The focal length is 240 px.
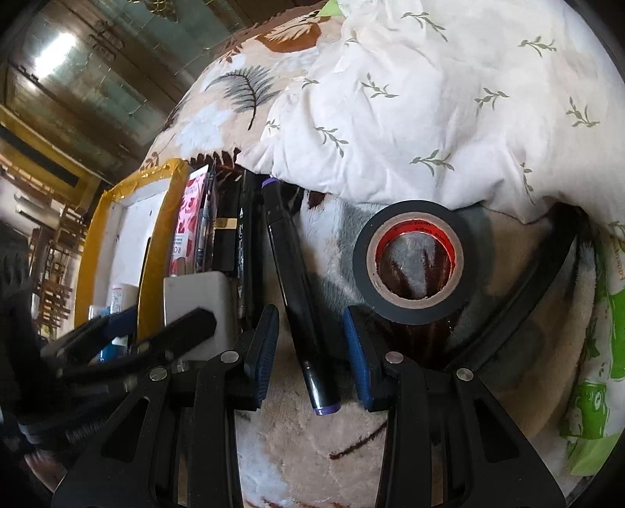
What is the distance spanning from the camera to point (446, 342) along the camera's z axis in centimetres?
9.6

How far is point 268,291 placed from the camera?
0.473ft

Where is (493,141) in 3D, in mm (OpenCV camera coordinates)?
(91, -57, 84)

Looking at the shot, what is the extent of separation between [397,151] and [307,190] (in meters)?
0.07

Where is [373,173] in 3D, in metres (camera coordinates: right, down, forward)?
(0.033, -0.044, 0.121)

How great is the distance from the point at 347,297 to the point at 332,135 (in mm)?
92

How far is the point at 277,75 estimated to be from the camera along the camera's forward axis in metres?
0.22

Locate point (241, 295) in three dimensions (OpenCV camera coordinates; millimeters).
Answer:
(-41, 23, 139)

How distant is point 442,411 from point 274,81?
30.9cm

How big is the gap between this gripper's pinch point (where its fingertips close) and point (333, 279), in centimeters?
2.6

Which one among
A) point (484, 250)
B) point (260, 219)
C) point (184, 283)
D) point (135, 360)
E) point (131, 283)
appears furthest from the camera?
point (131, 283)

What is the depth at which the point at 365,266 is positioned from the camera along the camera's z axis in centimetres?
11.2

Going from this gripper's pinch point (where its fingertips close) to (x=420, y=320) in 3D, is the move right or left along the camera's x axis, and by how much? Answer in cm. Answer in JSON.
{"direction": "right", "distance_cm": 4.6}

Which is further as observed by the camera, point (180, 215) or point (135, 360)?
point (180, 215)

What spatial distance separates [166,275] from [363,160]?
6.30 inches

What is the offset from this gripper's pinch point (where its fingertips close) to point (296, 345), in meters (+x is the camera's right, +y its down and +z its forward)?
(-0.008, 0.008, -0.014)

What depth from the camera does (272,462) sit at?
4.24 inches

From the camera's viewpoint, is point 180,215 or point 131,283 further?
point 131,283

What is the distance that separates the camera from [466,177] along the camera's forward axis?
97mm

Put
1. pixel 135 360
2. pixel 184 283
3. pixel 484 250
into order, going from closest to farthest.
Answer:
pixel 135 360, pixel 484 250, pixel 184 283

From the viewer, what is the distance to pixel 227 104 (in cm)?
24.9

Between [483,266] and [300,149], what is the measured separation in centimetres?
12.2

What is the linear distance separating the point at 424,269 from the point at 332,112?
0.330ft

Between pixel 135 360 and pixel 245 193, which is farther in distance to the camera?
pixel 245 193

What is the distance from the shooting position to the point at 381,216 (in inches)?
4.55

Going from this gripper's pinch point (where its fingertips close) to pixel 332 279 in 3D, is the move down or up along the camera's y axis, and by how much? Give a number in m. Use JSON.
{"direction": "up", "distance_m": 0.024}

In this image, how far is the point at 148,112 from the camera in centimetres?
107.2
